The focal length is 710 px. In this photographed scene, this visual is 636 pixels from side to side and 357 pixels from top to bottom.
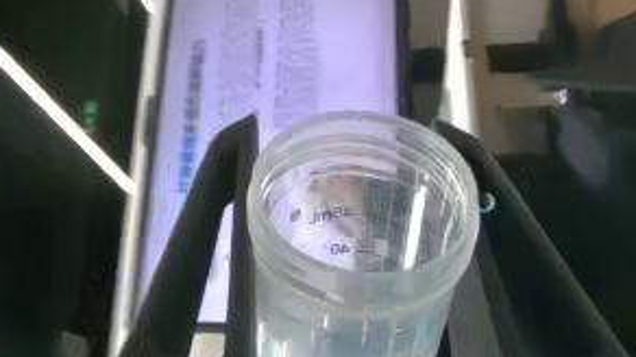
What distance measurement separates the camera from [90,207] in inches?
210.98

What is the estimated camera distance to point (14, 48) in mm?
4712

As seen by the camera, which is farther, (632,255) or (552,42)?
(552,42)

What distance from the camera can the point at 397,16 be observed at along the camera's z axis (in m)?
3.198

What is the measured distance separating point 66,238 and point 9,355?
3.048 feet

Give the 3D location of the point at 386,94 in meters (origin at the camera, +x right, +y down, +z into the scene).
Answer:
(0.294, -0.366, 3.085)

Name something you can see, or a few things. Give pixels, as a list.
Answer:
- tube (345, 308)

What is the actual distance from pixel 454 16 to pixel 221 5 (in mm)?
1792

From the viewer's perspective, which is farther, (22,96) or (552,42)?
(22,96)

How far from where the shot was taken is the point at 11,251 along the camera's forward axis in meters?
4.661

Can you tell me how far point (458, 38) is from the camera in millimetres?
1659

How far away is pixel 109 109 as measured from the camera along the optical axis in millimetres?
5575

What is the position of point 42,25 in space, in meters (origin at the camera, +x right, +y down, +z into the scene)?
(-1.985, -1.106, 4.945)

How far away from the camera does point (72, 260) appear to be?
5.182 m

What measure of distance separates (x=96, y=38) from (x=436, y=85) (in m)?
3.255

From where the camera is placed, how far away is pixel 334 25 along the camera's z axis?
3.209 meters

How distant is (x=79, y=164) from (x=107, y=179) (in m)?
0.328
